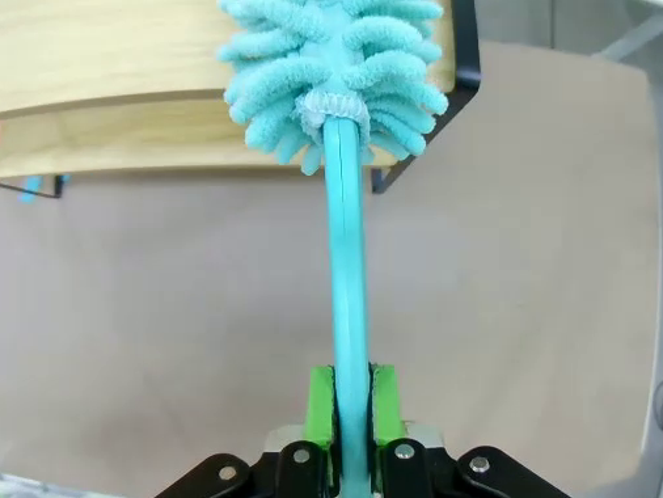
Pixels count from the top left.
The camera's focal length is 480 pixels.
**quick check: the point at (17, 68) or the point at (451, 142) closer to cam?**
The point at (17, 68)

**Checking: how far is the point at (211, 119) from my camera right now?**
37.9 cm

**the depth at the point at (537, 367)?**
54.3 cm

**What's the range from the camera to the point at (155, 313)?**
53.4 cm

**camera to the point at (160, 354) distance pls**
53.3 cm

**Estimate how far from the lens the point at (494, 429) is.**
54.0 cm

